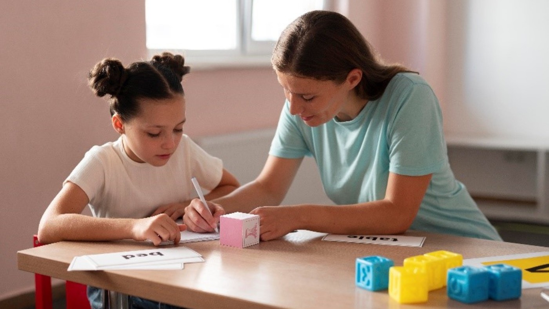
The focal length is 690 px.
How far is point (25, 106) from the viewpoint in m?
2.77

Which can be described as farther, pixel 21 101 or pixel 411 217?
pixel 21 101

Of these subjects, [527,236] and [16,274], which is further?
[527,236]

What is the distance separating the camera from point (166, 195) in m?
1.97

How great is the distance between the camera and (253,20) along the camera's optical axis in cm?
421

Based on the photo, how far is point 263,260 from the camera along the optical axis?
143cm

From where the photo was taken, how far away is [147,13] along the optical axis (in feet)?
11.5

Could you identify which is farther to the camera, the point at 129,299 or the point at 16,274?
the point at 16,274

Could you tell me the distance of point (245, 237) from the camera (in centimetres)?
153

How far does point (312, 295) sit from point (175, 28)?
269 centimetres

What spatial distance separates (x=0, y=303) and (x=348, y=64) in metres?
1.83

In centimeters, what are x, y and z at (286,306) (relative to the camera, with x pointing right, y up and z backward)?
(2, -25, -112)

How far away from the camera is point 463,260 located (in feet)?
4.67

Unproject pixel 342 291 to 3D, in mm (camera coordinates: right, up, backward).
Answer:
(119, -239, -1212)

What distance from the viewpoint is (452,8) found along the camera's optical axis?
4.99m

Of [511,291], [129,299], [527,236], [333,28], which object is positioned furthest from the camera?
[527,236]

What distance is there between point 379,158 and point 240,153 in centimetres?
189

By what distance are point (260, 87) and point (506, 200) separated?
6.68 feet

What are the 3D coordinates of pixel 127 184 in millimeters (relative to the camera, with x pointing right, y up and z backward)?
(-398, -80, -1883)

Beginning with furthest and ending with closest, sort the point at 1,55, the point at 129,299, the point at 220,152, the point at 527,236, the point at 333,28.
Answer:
the point at 527,236 → the point at 220,152 → the point at 1,55 → the point at 333,28 → the point at 129,299

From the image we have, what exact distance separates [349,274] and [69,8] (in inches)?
80.0

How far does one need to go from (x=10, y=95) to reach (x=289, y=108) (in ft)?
4.50

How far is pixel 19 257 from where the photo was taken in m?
1.49
